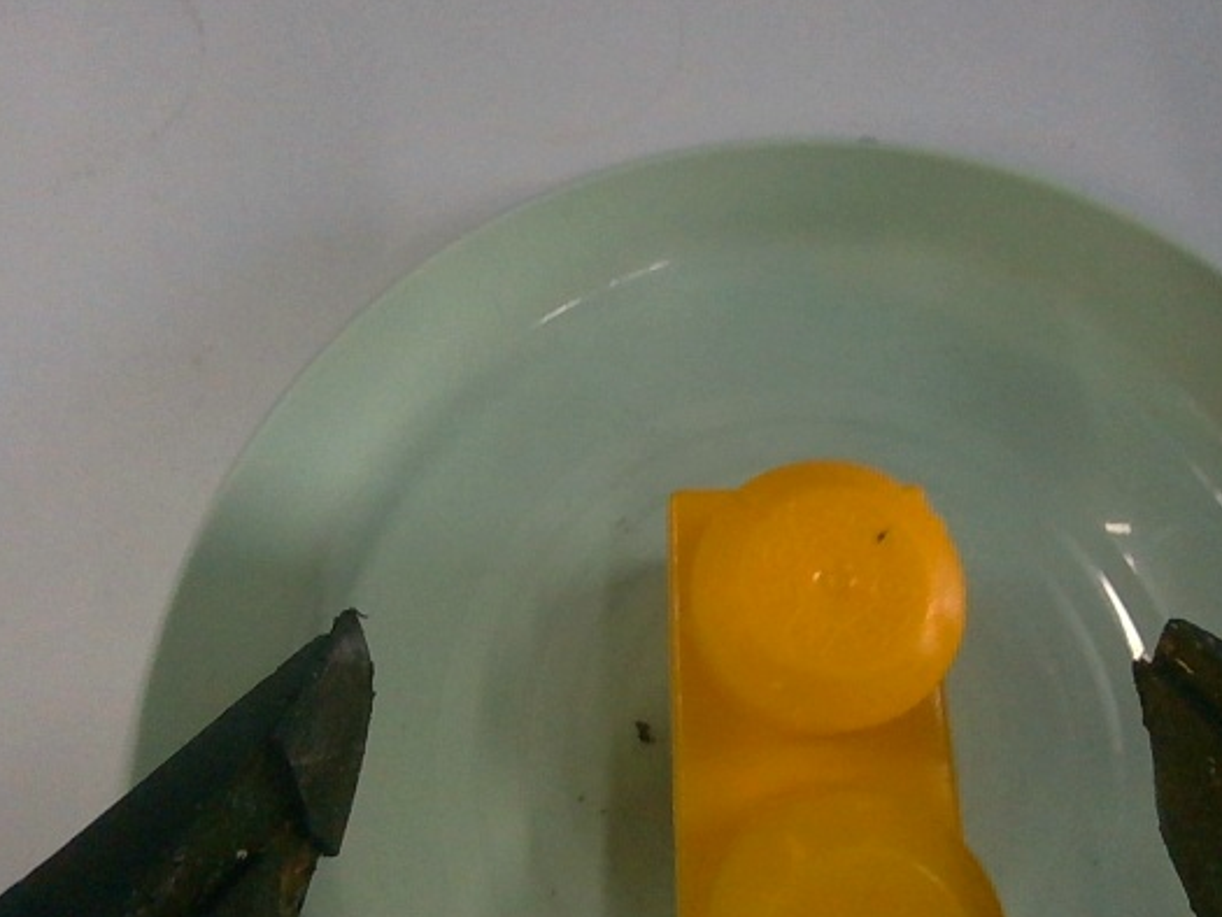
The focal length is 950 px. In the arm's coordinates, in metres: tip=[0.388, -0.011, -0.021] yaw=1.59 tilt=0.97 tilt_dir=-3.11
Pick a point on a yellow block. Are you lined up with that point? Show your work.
Yellow block: pixel (822, 743)
Where the gripper would land if it went straight down: (747, 676)
Offset right in the image ≈ 0.007 m
Offset up in the image ≈ -0.008 m
Image right, in the arm's axes = (cos(yaw), sin(yaw)) = (cos(1.59), sin(1.59)) = (-0.019, 1.000)
Image up, in the arm's axes = (-sin(yaw), cos(yaw)) = (-1.000, -0.019)
Move = offset right × image right + offset up × image up = 0.007 × (-0.019, 1.000) + (-0.008) × (-1.000, -0.019) = (0.008, 0.007) m
Target = tip + move = (0.388, -0.011) + (0.008, 0.007) = (0.396, -0.004) m
Distance to move = √(0.008² + 0.007²) = 0.011 m
Lined up (within 0.02 m)? 0.011 < 0.02, so yes
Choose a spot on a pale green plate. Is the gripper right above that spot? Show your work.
Pale green plate: pixel (487, 413)
Where the gripper would land if it went straight down: (747, 676)
Offset right in the image ≈ -0.037 m
Offset up in the image ≈ 0.051 m
Image right, in the arm's axes = (cos(yaw), sin(yaw)) = (cos(1.59), sin(1.59)) = (-0.019, 1.000)
Image up, in the arm's axes = (-sin(yaw), cos(yaw)) = (-1.000, -0.019)
Move = offset right × image right + offset up × image up = -0.037 × (-0.019, 1.000) + 0.051 × (-1.000, -0.019) = (-0.050, -0.038) m
Target = tip + move = (0.388, -0.011) + (-0.050, -0.038) = (0.338, -0.049) m
Distance to move = √((-0.050)² + (-0.038)²) = 0.063 m
Lined up (within 0.02 m)? 0.063 ≥ 0.02, so no
